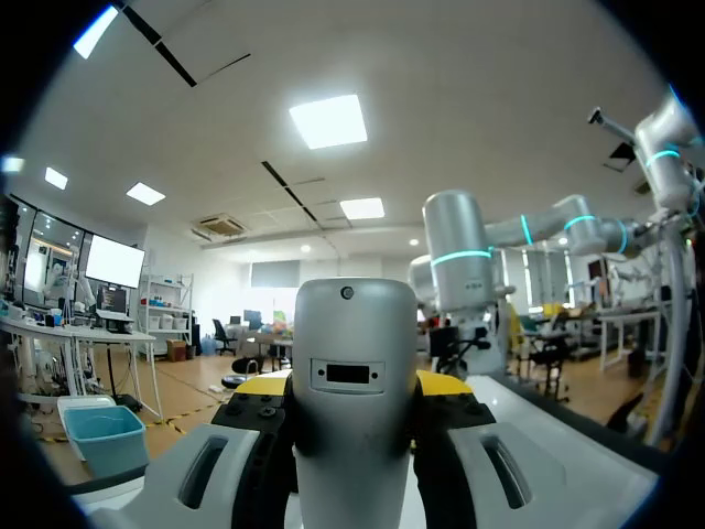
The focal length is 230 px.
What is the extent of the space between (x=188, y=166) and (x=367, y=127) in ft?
6.859

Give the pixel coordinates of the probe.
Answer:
[353, 419]

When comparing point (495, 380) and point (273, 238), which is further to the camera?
point (273, 238)

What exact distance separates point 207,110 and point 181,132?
44.1 cm

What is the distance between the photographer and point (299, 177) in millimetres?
2651

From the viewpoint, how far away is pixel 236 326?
497.9 centimetres

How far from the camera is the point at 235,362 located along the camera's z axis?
1.474 metres

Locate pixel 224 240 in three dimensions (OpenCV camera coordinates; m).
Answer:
(-2.920, -0.702, 4.462)

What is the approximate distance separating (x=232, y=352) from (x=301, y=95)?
16.919 ft

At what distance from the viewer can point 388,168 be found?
2.520 metres

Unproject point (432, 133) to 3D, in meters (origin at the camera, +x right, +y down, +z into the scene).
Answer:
(0.727, -1.367, 1.919)

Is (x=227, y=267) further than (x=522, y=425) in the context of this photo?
Yes

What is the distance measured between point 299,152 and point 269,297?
12.817 feet

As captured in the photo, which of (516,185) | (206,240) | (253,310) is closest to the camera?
(516,185)

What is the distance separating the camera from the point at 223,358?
4.000 m

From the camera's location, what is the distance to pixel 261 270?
17.916 feet

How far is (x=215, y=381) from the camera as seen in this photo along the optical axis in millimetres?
2526

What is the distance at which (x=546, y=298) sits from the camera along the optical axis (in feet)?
11.677
